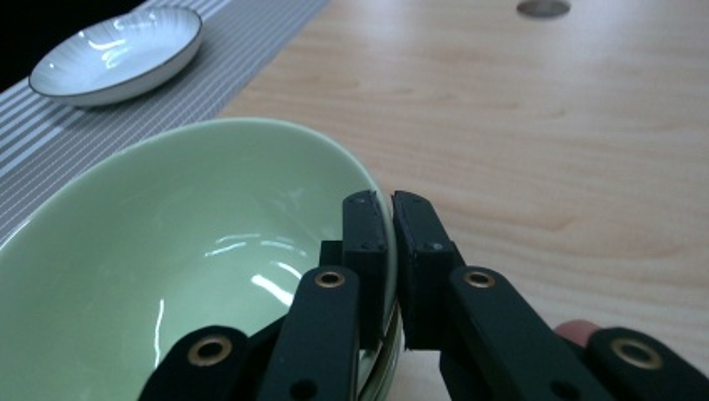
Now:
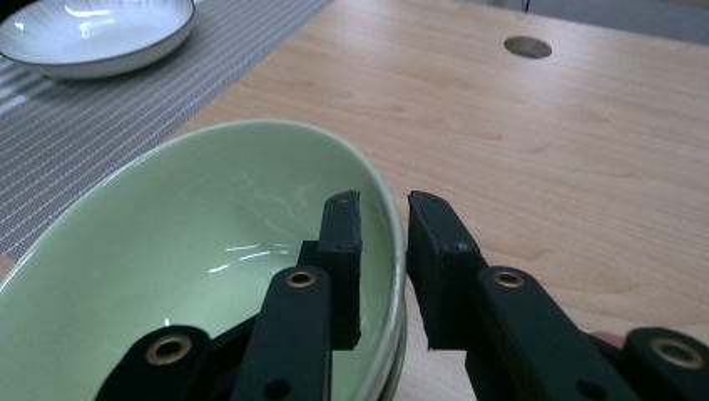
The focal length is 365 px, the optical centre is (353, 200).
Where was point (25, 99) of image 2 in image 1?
[61, 130]
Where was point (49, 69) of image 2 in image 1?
[77, 99]
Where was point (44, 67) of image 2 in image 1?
[73, 98]
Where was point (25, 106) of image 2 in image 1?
[61, 135]
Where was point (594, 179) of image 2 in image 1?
[625, 137]
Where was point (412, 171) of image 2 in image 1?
[422, 151]
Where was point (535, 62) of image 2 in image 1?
[552, 22]
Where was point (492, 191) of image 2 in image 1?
[509, 162]
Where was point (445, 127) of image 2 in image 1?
[456, 103]
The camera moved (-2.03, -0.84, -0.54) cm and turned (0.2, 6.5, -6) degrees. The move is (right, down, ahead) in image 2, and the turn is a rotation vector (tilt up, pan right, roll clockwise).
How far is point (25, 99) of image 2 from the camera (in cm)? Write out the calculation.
In image 1: (61, 130)
Lens distortion: small
Corrected for the turn = (61, 130) rotated by (-0.2, -6.5, 6) degrees = (-3, 88)
Shift in x = -3 − 25 = -28 px
Pixels from centre = -3 − 353 = -356 px
Depth = (focal length × move right − pixels from centre × move ahead) ÷ shift = (365 × (-2.03) − (-356) × (-0.54)) ÷ (-28) = (-740.95 − 192.24) ÷ (-28) = -933.19 ÷ (-28) = 33.3 cm
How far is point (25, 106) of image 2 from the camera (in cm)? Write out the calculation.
In image 1: (61, 135)
Lens distortion: small
Corrected for the turn = (61, 135) rotated by (-0.2, -6.5, 6) degrees = (-4, 94)
Shift in x = -4 − 25 = -29 px
Pixels from centre = -4 − 353 = -357 px
Depth = (focal length × move right − pixels from centre × move ahead) ÷ shift = (365 × (-2.03) − (-357) × (-0.54)) ÷ (-29) = (-740.95 − 192.78) ÷ (-29) = -933.73 ÷ (-29) = 32.2 cm
